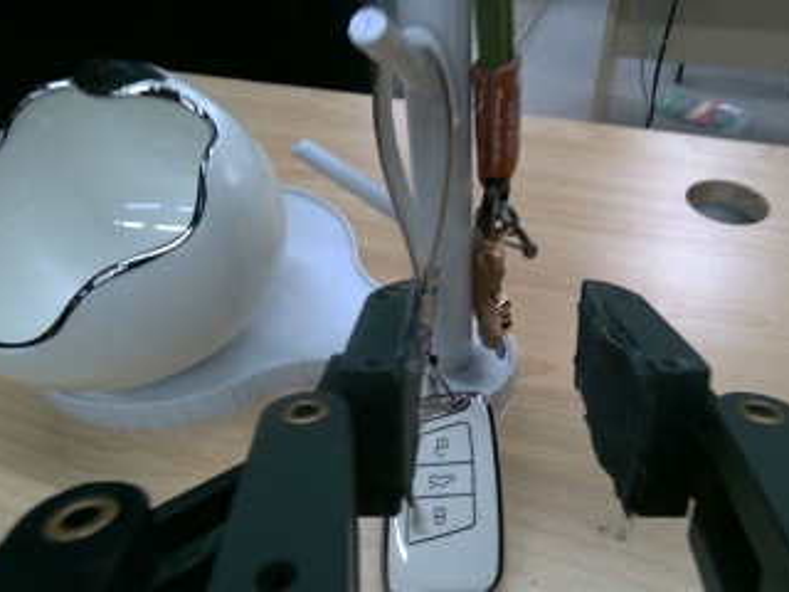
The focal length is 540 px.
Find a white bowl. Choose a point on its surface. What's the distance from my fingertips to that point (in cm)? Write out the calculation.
Where the fingertips would meet: at (499, 326), depth ~ 11.2 cm
White bowl: at (112, 203), depth ~ 24.8 cm
Forward = object depth - fingertip depth = 24.8 - 11.2 = 13.6 cm
Right of the fingertips ~ -17.0 cm
Down from the fingertips ~ -4.9 cm
Straight-line distance = sqrt(forward**2 + right**2 + down**2) = sqrt(13.6**2 + (-17.0)**2 + (-4.9)**2) = 22.3 cm
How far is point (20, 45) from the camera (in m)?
0.923
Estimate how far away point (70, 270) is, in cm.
24.9
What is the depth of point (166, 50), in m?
1.140
